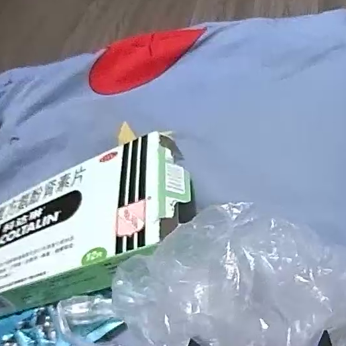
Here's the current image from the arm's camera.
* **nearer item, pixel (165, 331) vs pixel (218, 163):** Pixel (165, 331)
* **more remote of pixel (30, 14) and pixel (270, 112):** Pixel (30, 14)
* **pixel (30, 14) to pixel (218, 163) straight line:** 118.3 cm
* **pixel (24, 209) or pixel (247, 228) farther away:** Pixel (24, 209)
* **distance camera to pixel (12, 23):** 119.8 cm
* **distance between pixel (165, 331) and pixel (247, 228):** 4.1 cm
